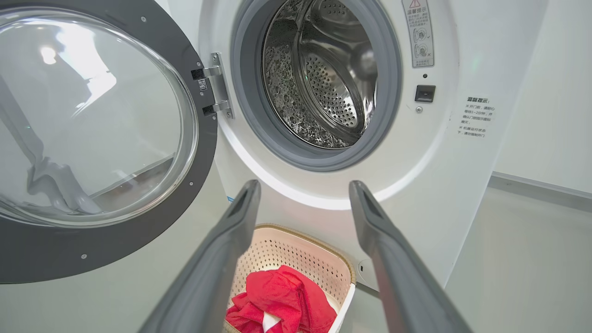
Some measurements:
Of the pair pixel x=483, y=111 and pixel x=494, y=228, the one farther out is pixel x=494, y=228.
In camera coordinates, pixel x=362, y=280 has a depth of 0.505 m.
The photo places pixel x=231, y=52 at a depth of 0.422 m.
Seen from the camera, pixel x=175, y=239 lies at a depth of 0.723 m.
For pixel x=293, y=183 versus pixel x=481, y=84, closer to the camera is pixel x=481, y=84.
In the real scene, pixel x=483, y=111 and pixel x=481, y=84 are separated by 0.030 m, point to point.
